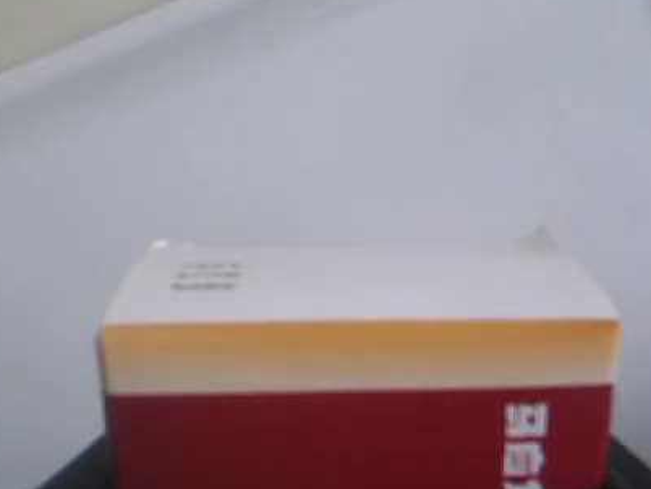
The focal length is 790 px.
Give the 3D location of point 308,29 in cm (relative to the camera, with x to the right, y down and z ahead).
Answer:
(-0.5, -5.9, 22.0)

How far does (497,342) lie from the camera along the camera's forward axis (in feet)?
0.287

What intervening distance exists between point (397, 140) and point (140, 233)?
2.95 inches

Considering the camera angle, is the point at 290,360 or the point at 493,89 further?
the point at 493,89

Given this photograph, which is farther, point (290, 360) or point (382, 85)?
point (382, 85)

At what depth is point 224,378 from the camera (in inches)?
3.43

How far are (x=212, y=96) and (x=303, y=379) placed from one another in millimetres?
145

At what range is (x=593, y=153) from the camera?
0.224 m

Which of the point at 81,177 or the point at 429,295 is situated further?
the point at 81,177

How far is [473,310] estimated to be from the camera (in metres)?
0.090

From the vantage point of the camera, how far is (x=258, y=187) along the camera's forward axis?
0.220 meters

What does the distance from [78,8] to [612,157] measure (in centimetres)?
15.2

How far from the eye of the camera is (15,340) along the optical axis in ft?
0.716

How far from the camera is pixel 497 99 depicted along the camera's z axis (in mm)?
223

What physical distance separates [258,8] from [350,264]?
0.126 meters

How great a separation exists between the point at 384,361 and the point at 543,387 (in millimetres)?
18

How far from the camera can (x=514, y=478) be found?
9.1cm

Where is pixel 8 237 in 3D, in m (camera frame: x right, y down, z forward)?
(-0.084, -0.002, 0.217)

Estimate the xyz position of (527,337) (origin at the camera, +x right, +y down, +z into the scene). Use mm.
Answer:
(22, 10, 88)

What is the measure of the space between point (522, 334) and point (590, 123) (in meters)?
0.153

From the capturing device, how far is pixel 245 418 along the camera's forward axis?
8.8 centimetres
